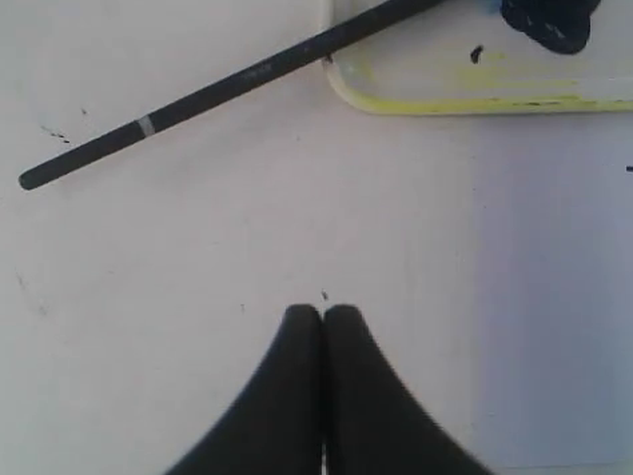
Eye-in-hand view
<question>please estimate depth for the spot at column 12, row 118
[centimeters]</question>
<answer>Depth: 30.4 cm.</answer>
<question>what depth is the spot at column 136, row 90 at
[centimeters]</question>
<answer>It's 31.5 cm away.</answer>
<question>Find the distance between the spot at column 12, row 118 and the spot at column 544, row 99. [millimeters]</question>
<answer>~268 mm</answer>
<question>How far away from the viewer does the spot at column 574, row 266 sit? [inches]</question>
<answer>Somewhere near 14.1 in.</answer>
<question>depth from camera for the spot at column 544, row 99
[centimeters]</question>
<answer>Roughly 34.9 cm from the viewpoint.</answer>
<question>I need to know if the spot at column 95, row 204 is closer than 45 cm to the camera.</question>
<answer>Yes.</answer>
